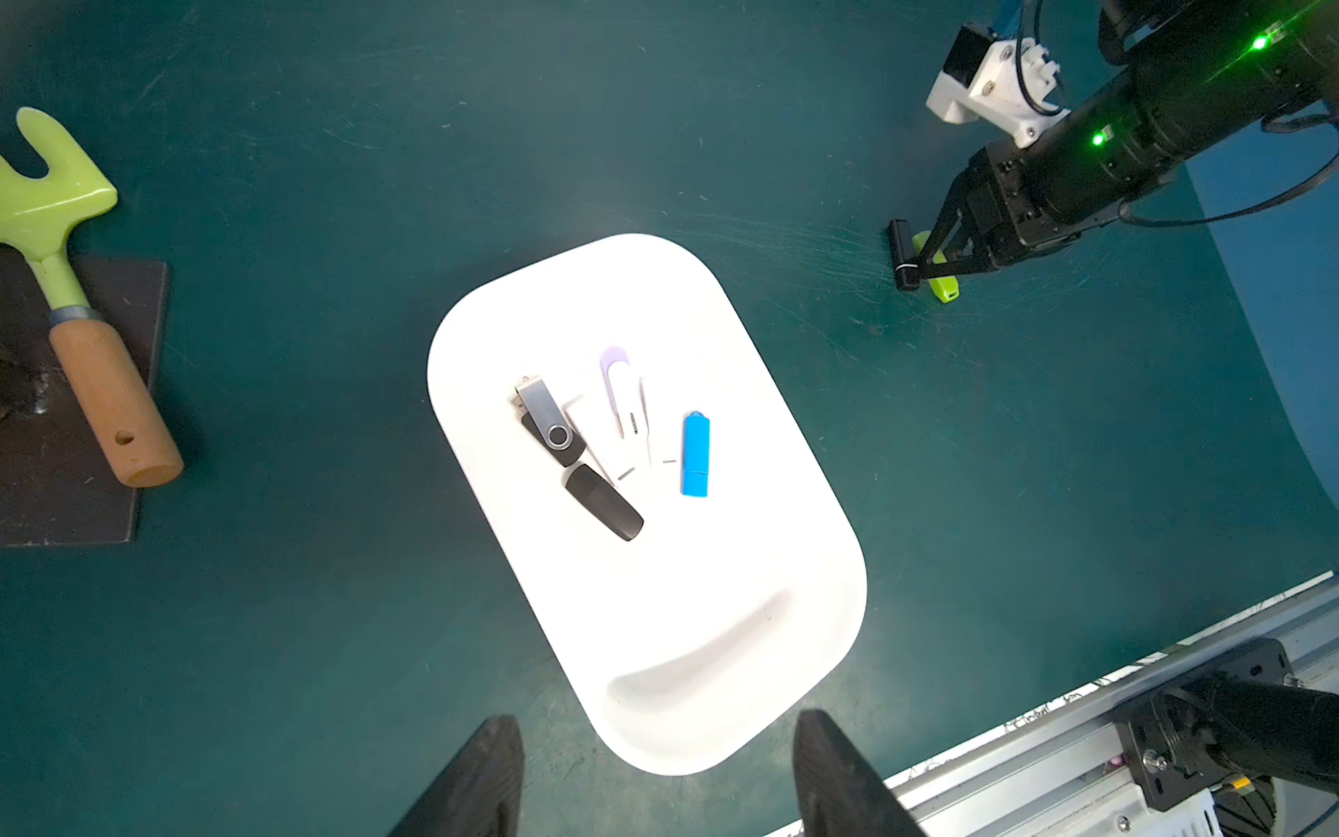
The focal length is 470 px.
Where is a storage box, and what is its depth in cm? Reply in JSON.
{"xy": [687, 652], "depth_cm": 28.1}
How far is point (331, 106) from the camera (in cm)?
28.9
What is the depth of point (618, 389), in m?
0.295
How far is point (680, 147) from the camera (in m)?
0.345
